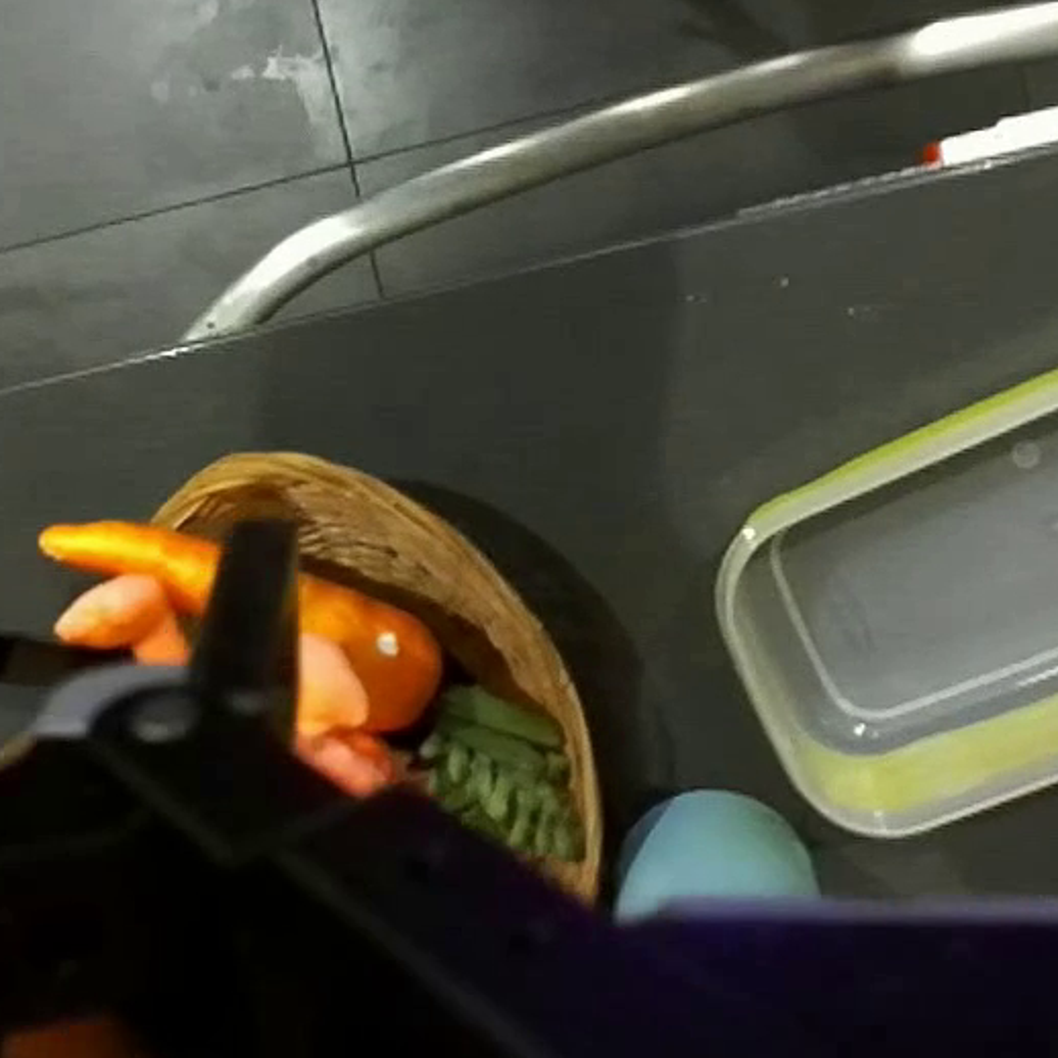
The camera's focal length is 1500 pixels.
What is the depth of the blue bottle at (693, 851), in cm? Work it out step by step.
Real size: about 6.7 cm
Edge pixels: (619, 859), (804, 841)
Size in the image = sqrt((804 - 619)^2 + (859 - 841)^2) = 186 px
Depth = focal length * real size / size in the image = 1500 * 6.7 / 186 = 54.0 cm
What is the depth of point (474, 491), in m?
0.554
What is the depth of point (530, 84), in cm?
128.0
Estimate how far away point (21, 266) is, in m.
1.351
